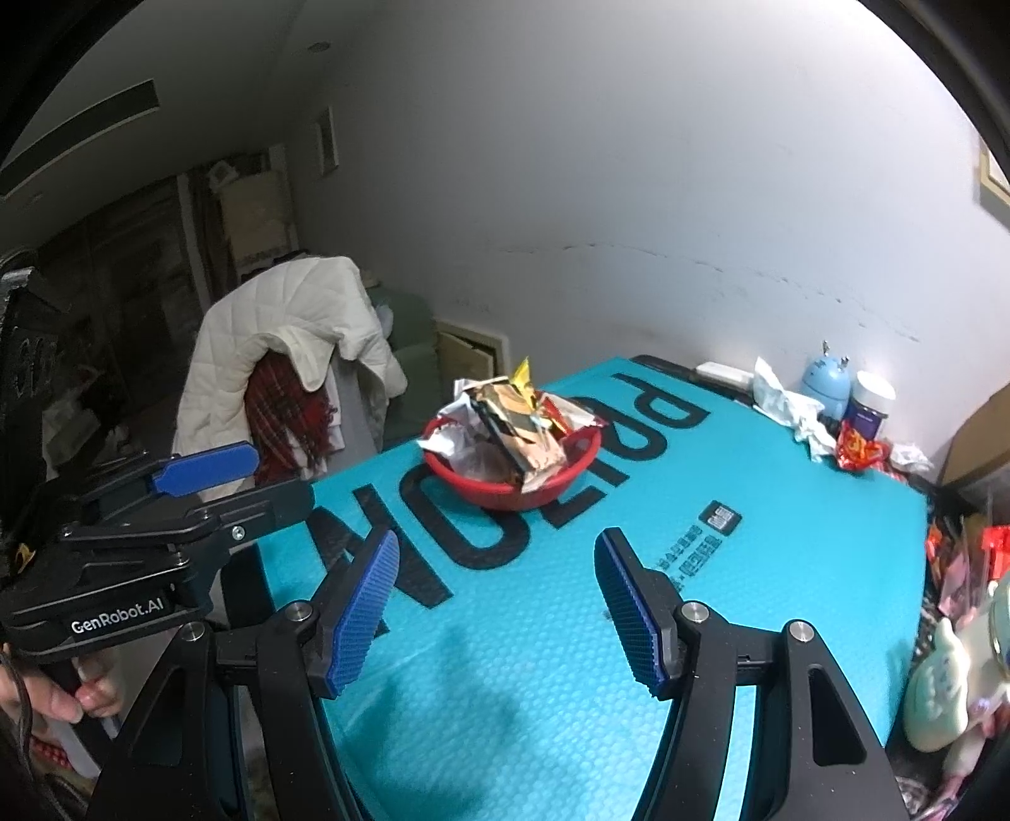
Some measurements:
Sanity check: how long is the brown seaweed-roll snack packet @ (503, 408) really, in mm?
around 91 millimetres

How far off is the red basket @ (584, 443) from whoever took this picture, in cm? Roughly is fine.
around 37 centimetres

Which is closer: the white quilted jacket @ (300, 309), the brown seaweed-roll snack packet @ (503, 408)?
the brown seaweed-roll snack packet

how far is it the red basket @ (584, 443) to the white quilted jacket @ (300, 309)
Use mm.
around 668 millimetres

